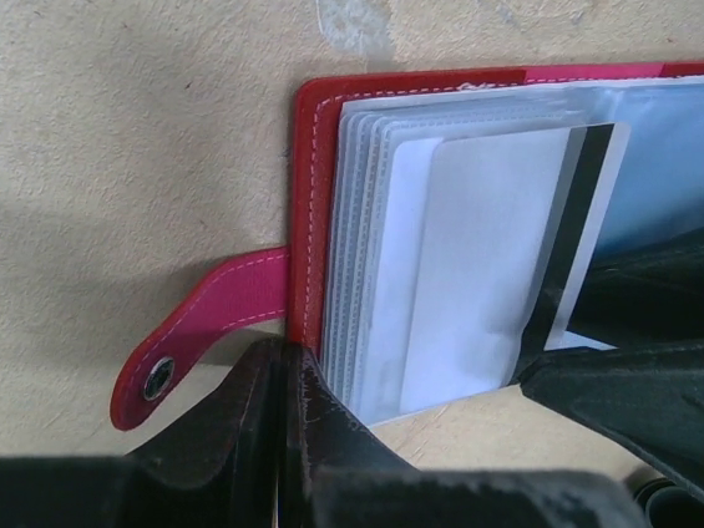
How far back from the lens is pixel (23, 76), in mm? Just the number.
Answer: 92
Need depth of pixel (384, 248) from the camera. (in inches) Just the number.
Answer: 4.9
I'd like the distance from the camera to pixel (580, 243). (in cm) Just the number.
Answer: 15.0
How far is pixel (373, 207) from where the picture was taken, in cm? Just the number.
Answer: 12.0
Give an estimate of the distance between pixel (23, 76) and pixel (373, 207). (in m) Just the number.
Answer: 0.073
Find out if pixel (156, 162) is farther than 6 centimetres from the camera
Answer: Yes.
